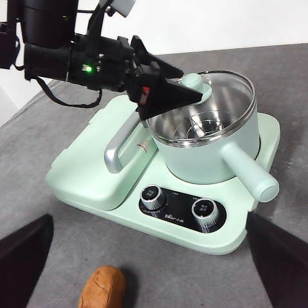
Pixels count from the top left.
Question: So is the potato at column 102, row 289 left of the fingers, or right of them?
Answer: left

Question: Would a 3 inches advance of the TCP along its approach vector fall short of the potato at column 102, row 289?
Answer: yes

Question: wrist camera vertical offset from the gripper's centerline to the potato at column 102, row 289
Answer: 8.9 inches down

